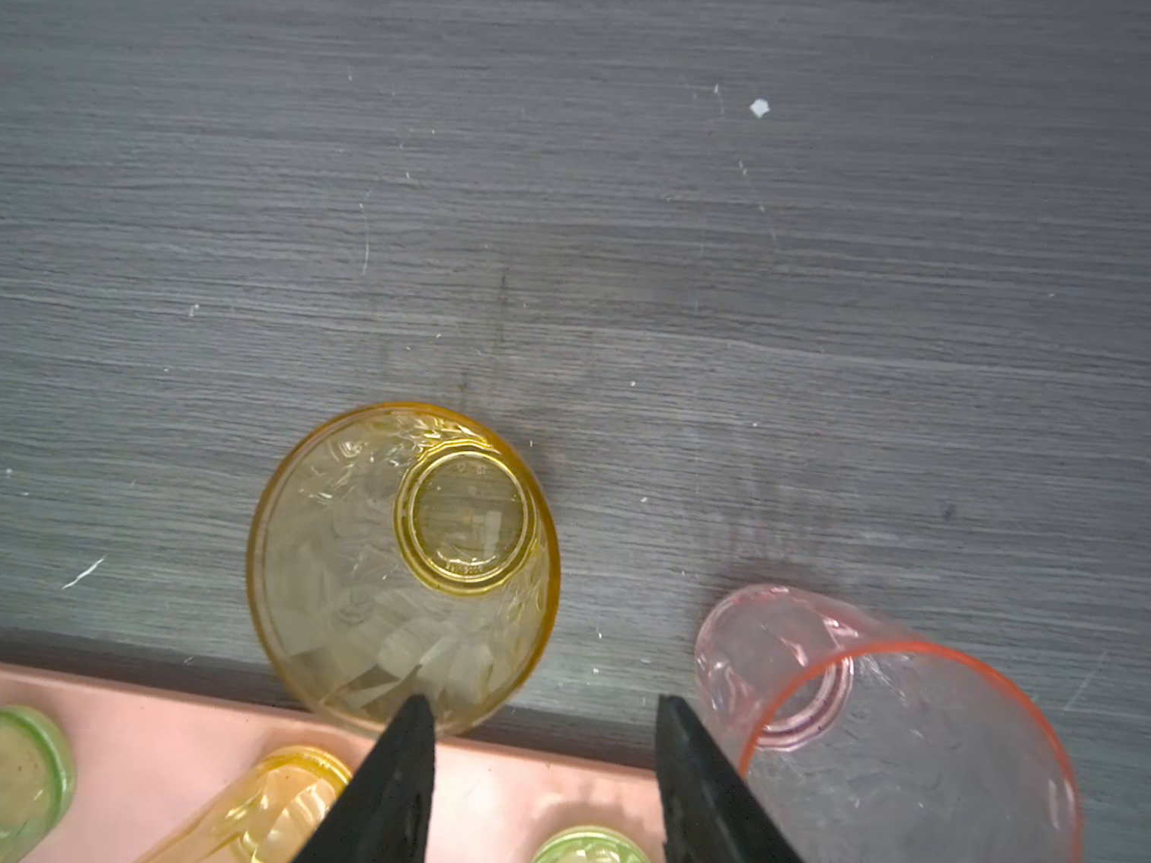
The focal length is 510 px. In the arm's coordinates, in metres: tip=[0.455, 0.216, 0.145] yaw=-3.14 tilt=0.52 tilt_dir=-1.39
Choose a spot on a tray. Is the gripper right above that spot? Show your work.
Tray: pixel (148, 727)
Going straight down, the gripper lands at: (554, 646)
Error right in the picture ≈ -0.188 m
Error up in the picture ≈ -0.068 m
Picture right, in the arm's axes = (cos(yaw), sin(yaw)) = (cos(-3.14), sin(-3.14)) = (-1.000, -0.002)
Picture up, in the arm's axes = (-sin(yaw), cos(yaw)) = (0.002, -1.000)
Move = error right × picture right + error up × picture up = -0.188 × (-1.000, -0.002) + (-0.068) × (0.002, -1.000) = (0.188, 0.068) m
Target = tip + move = (0.455, 0.216) + (0.188, 0.068) = (0.643, 0.284) m
Distance to move = √(0.188² + 0.068²) = 0.200 m
Lined up (within 0.02 m)? 0.200 ≥ 0.02, so no
